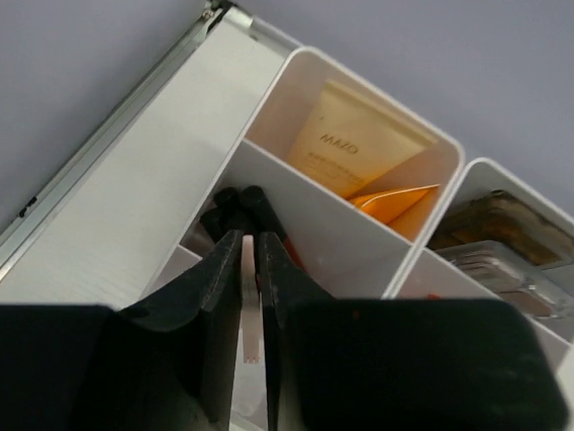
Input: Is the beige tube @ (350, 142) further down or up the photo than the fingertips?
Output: The beige tube @ (350, 142) is further up in the photo.
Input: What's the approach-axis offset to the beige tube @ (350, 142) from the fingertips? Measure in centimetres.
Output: About 5.0 centimetres.
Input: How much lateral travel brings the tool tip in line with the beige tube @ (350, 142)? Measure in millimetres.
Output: For the beige tube @ (350, 142): 43 millimetres right.
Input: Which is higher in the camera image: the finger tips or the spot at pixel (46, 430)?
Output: The finger tips are higher in the camera image.
